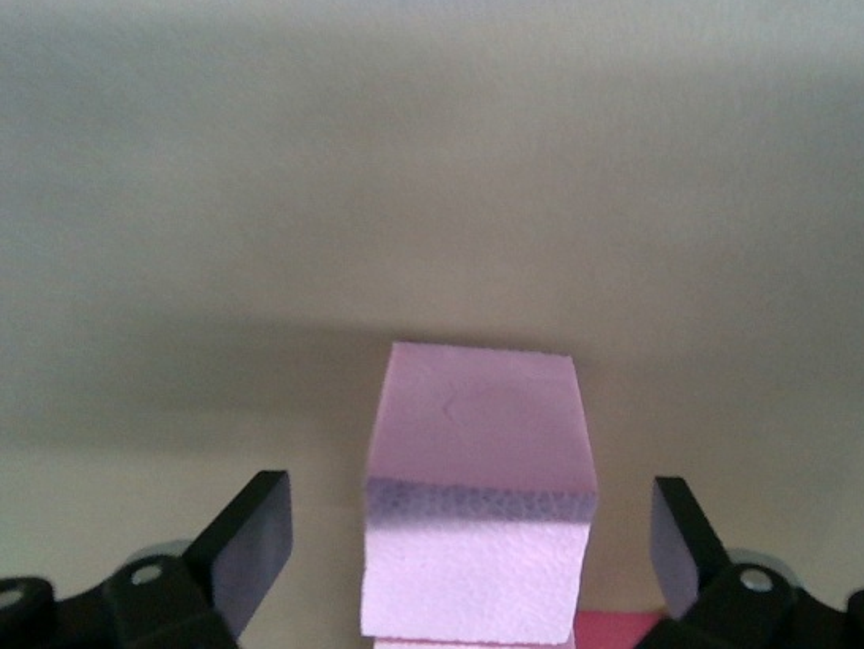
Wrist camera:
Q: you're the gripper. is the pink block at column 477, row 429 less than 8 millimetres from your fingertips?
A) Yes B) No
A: B) No
